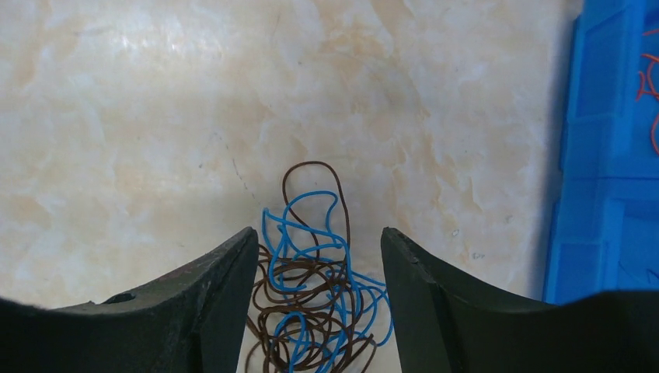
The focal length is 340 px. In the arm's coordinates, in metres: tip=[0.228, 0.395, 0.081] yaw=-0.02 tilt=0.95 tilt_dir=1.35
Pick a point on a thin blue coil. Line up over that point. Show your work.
Thin blue coil: pixel (287, 250)
Where the gripper would land: (294, 226)
Error right in the image: about -0.005 m
Error up in the image: about -0.016 m
Image right, in the arm's axes = (cos(yaw), sin(yaw)) = (cos(-0.02), sin(-0.02)) = (1.000, -0.020)
Image up, in the arm's axes = (-sin(yaw), cos(yaw)) = (0.020, 1.000)
Move = error right * image right + error up * image up = -0.005 * (1.000, -0.020) + (-0.016) * (0.020, 1.000) = (-0.005, -0.016) m
New position = tip + move = (0.228, 0.395) + (-0.005, -0.016) = (0.223, 0.379) m
Length of the move = sqrt((-0.005)^2 + (-0.016)^2) = 0.017 m
Lined up to begin with (within 0.02 m)? 0.017 < 0.02, so yes
